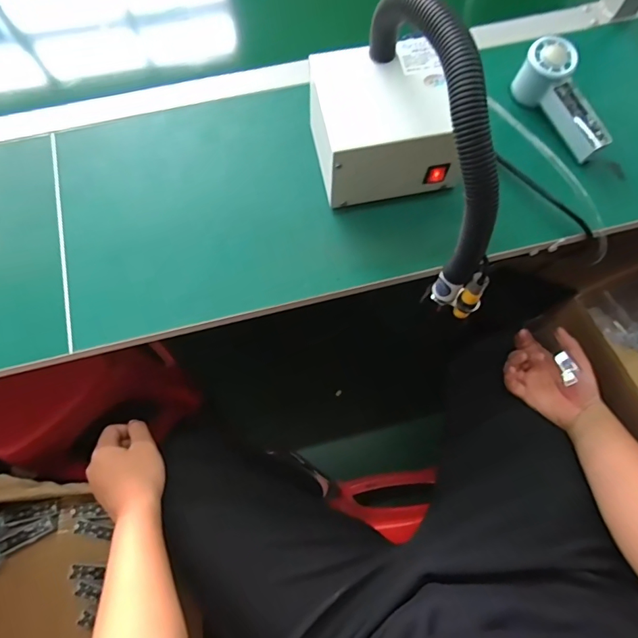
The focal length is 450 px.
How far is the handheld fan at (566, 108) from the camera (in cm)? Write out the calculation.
Opposite edges: (526, 55), (611, 140)
Real size ≈ 14.5 cm
Size in pixels = √((611 − 526)² + (140 − 55)²) = 120 px
Distance from the camera = focal length × real size / size in pixels = 450 × 14.5 / 120 = 54.4 cm
